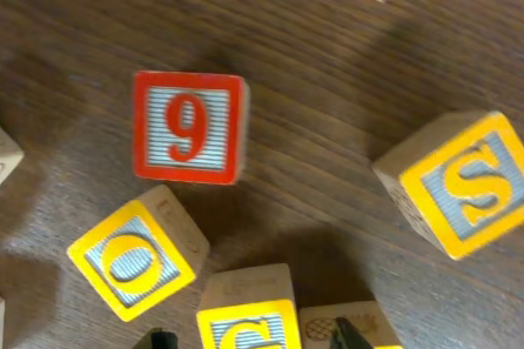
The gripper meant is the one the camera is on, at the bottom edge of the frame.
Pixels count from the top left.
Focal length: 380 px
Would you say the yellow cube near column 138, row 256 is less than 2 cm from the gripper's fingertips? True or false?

false

